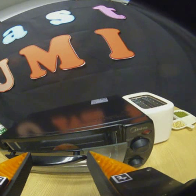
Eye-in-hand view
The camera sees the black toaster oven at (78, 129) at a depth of 0.206 m.
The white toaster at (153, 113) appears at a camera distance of 0.301 m.
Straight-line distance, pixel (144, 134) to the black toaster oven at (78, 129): 0.120 m.
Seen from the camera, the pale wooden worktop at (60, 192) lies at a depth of 0.193 m.
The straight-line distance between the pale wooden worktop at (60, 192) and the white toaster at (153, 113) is 0.331 m.
